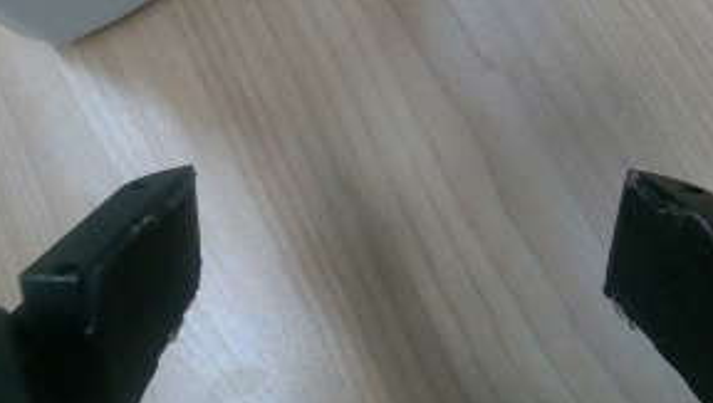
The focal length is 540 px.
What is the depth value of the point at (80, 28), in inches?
About 6.1 in

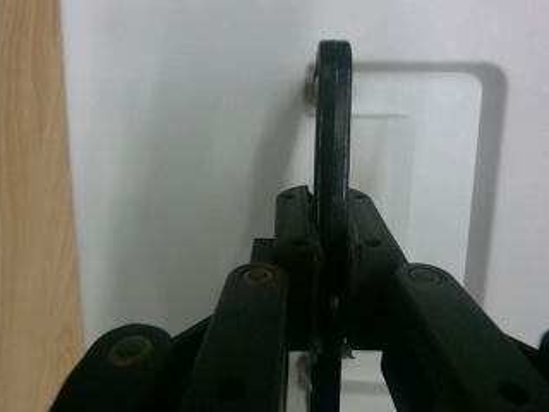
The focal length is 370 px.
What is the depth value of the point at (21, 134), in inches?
About 13.2 in

